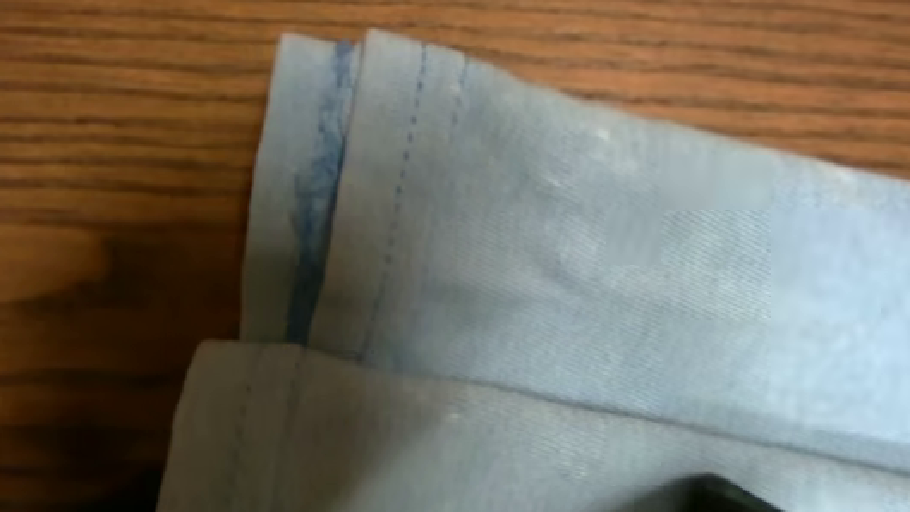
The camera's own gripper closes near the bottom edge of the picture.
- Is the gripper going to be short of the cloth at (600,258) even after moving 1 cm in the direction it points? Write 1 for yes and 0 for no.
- 1
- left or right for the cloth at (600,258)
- From what I can see, right.
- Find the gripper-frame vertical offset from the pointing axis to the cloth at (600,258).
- It's 3.5 cm up in the gripper's frame.
